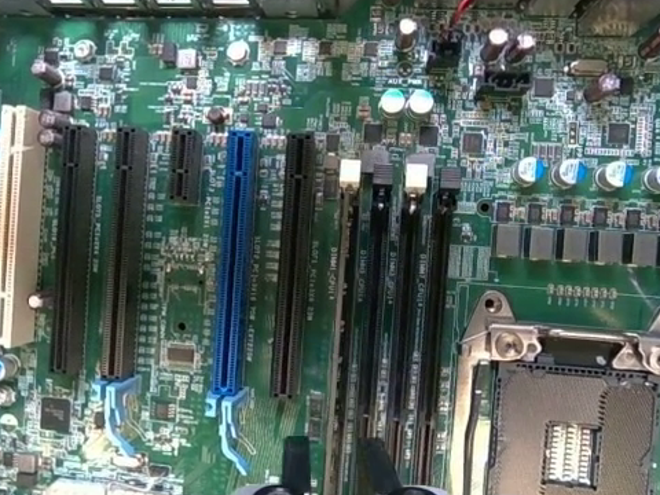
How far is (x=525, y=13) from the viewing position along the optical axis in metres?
0.184

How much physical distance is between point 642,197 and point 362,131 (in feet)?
0.309

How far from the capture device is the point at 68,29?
0.197m

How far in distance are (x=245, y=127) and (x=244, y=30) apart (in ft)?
0.114

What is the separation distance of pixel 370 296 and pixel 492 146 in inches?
2.57

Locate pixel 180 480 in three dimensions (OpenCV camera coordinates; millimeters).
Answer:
(-55, 85, 193)

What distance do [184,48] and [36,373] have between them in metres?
0.134

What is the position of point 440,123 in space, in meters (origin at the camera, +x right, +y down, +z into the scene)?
(0.038, -0.043, 0.188)

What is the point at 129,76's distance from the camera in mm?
195

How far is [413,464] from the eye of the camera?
0.186m

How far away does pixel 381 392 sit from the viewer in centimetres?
18.7

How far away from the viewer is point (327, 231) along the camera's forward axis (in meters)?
0.190

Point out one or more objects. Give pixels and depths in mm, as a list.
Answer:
- motherboard (184,312): 194 mm

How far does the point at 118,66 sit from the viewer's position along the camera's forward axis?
19.6 cm

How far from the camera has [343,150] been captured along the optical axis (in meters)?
0.190
